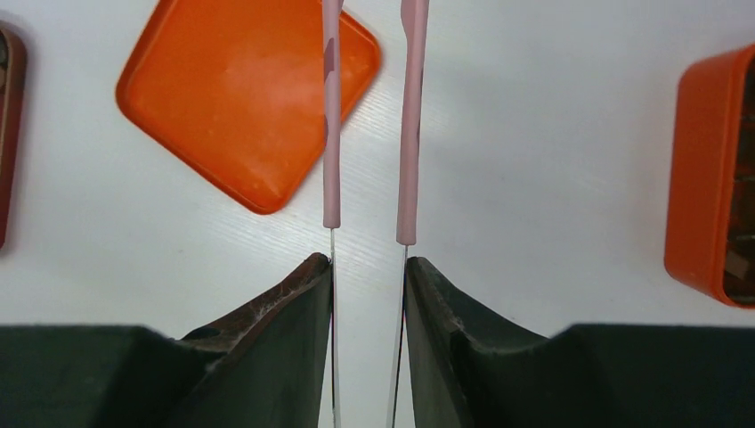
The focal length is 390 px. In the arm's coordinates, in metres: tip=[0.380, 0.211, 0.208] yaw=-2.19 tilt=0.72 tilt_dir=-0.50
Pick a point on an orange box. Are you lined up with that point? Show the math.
Orange box: at (711, 195)
Going straight down, the gripper lands at: (395, 198)
Gap right in the image: about 0.229 m
Gap up in the image: about 0.012 m
Image right, in the arm's axes = (cos(yaw), sin(yaw)) = (cos(-2.19), sin(-2.19)) = (-0.580, -0.814)
Image up, in the arm's axes = (-sin(yaw), cos(yaw)) = (0.814, -0.580)
Move = gap right * image right + gap up * image up = 0.229 * (-0.580, -0.814) + 0.012 * (0.814, -0.580) = (-0.123, -0.193) m
New position = tip + move = (0.380, 0.211) + (-0.123, -0.193) = (0.257, 0.018) m
Distance to move = sqrt((-0.123)^2 + (-0.193)^2) = 0.229 m
Lined up (within 0.02 m)? 0.229 >= 0.02, so no
